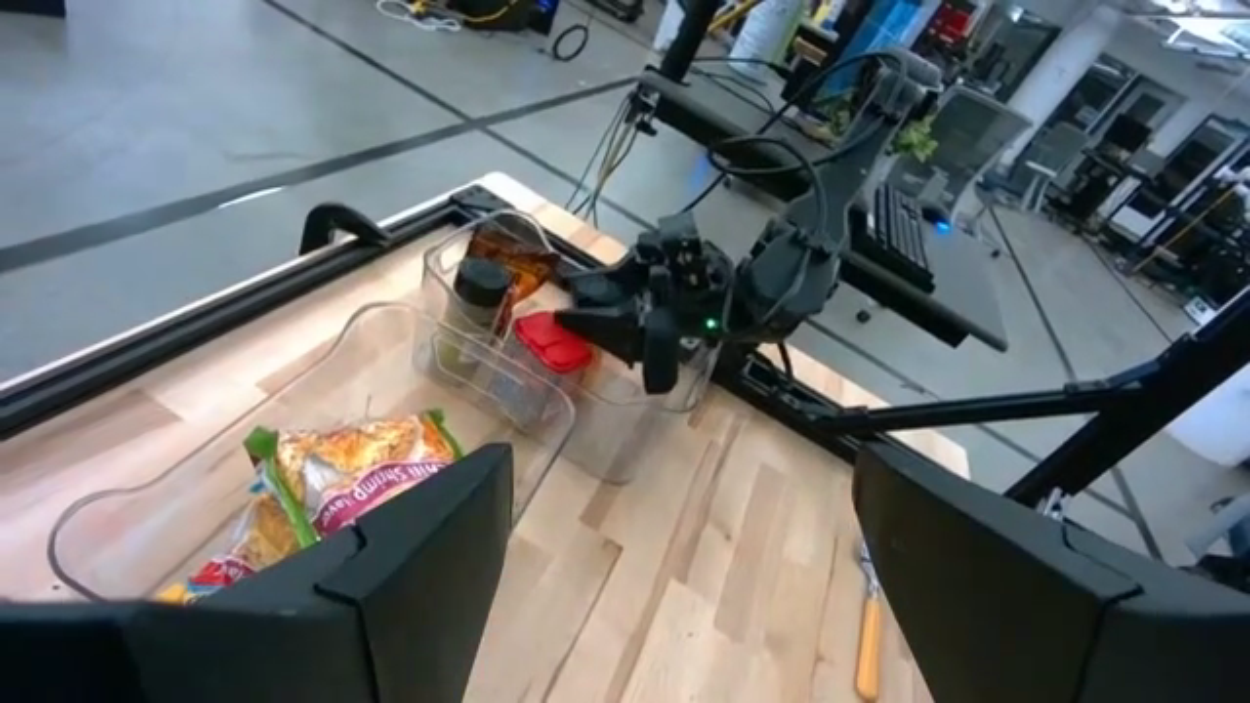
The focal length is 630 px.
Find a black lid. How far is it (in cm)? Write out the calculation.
Pixel: (483, 276)
Opposite edges: (455, 275), (506, 290)
Size in the image = √((506 − 455)² + (290 − 275)²) = 53 px
Physical size ≈ 4.1 cm
Depth = focal length × physical size / size in the image = 630 × 4.1 / 53 = 48.7 cm
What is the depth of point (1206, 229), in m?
5.035
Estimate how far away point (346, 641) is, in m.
0.056
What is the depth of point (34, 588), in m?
0.330
